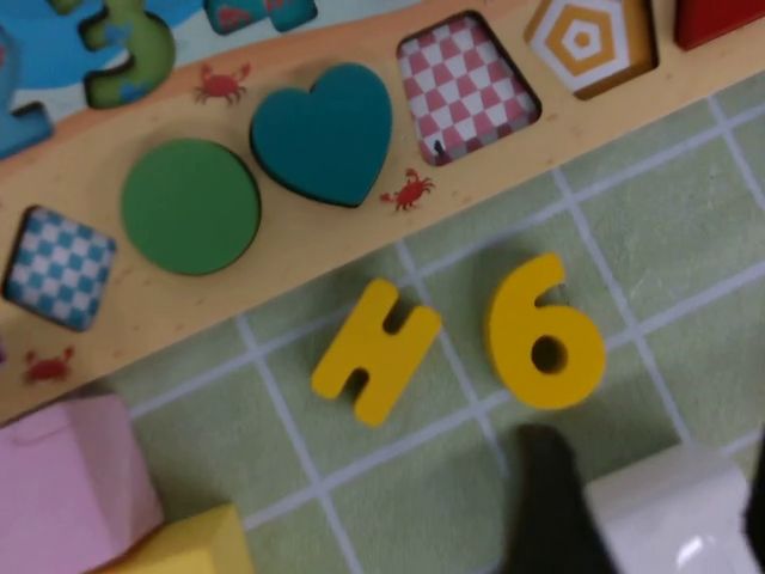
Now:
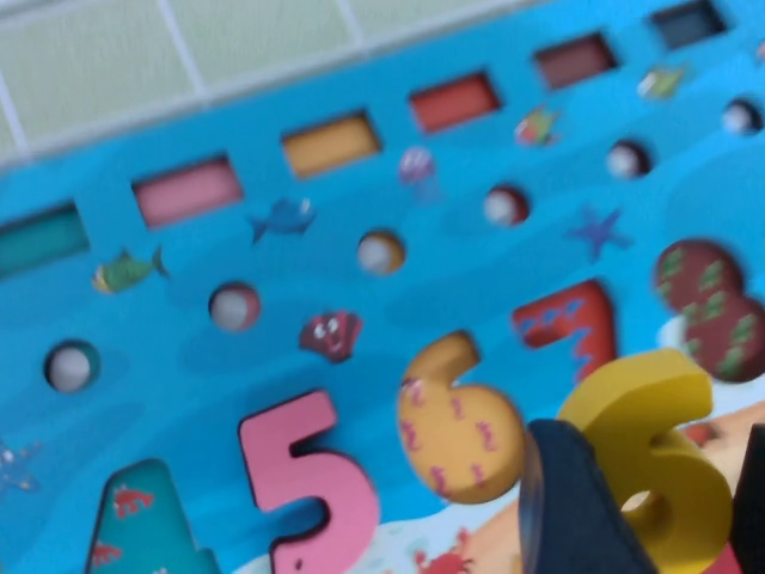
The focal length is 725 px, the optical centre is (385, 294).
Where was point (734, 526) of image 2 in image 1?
on the gripper
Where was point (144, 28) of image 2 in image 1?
out of view
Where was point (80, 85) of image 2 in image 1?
out of view
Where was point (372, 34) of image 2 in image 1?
out of view
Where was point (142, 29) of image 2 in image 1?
out of view
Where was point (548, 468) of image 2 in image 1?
on the gripper
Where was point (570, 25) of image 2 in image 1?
out of view
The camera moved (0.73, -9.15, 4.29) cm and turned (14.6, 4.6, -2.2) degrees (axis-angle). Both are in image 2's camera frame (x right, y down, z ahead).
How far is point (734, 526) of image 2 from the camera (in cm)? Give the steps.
In image 1: it moves with the camera, so can't triangulate
Depth by eye: about 11.7 cm
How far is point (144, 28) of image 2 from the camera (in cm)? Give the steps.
In image 1: out of view, so can't triangulate
Depth by eye: about 19.7 cm
